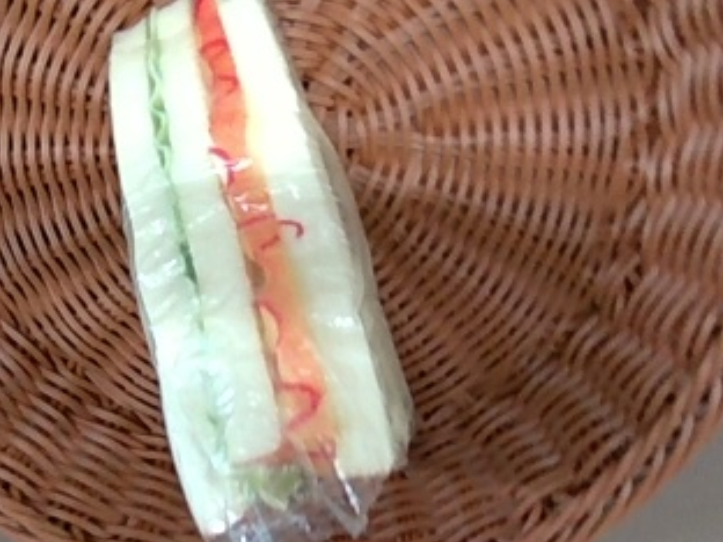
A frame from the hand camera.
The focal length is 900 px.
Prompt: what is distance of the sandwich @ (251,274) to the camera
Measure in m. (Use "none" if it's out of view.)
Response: roughly 0.209 meters

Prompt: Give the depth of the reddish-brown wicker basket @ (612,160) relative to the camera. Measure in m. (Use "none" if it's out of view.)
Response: roughly 0.281 meters

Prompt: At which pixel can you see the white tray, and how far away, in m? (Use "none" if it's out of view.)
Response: none

